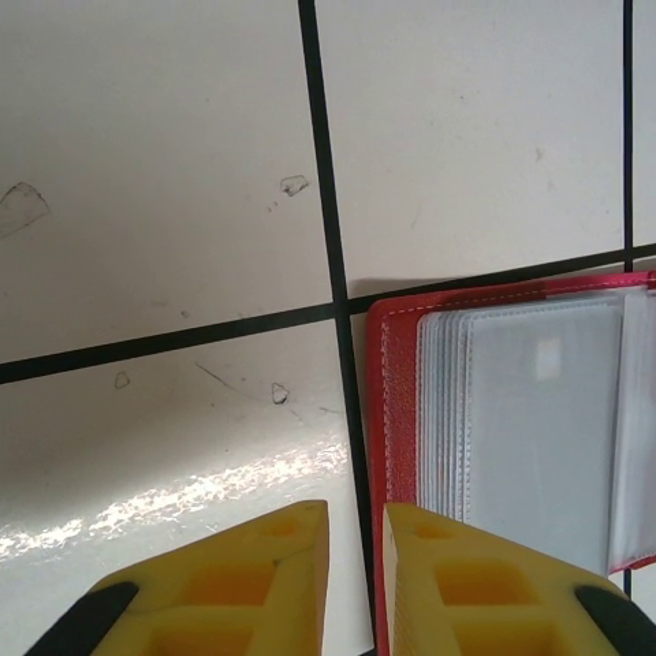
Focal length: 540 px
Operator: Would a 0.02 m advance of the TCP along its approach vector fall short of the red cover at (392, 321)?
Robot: yep
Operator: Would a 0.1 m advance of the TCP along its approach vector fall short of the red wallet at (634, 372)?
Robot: nope
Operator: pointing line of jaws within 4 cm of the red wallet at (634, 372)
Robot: nope
